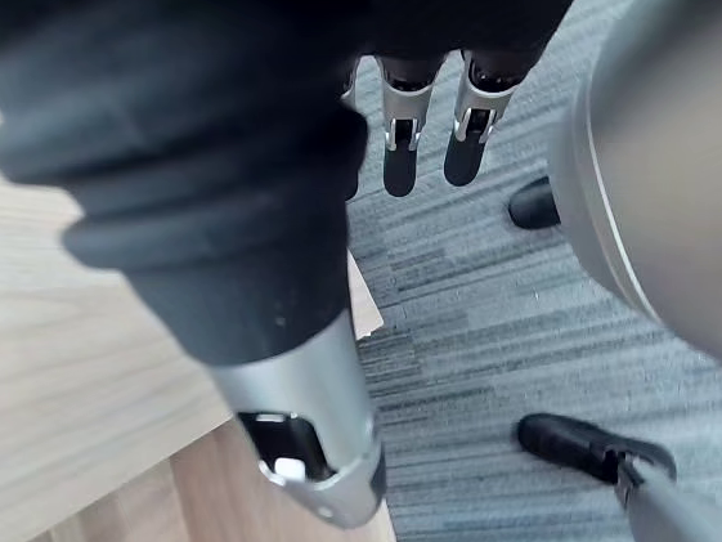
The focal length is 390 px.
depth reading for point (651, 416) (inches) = 21
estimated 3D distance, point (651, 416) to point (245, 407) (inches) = 25
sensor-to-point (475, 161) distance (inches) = 7
